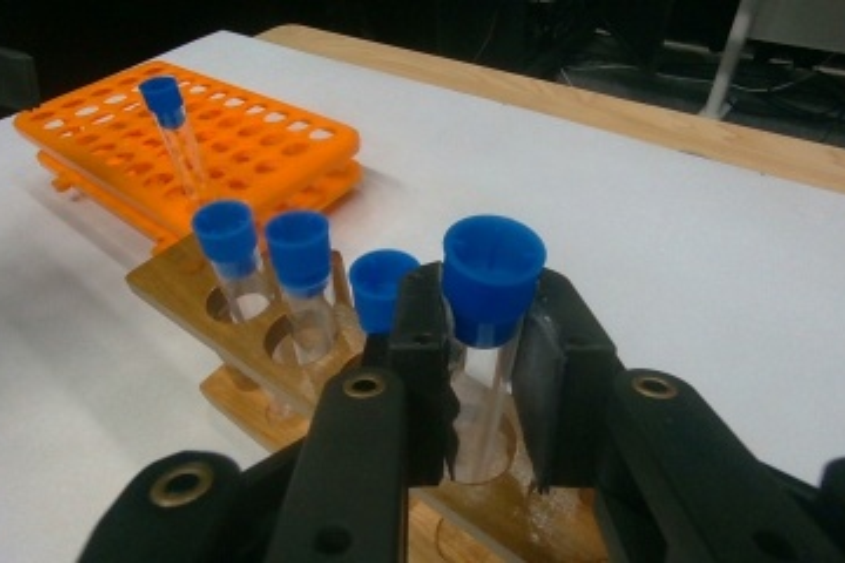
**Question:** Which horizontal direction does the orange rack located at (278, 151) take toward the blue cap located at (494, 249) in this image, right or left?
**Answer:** right

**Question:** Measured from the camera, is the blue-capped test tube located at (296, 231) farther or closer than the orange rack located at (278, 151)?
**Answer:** closer

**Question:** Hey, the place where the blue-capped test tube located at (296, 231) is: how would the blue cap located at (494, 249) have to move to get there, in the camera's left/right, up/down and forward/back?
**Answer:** left by 44 mm, up by 8 mm and forward by 57 mm

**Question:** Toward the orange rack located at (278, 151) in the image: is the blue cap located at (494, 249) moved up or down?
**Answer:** up

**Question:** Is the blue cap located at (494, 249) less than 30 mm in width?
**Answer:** yes

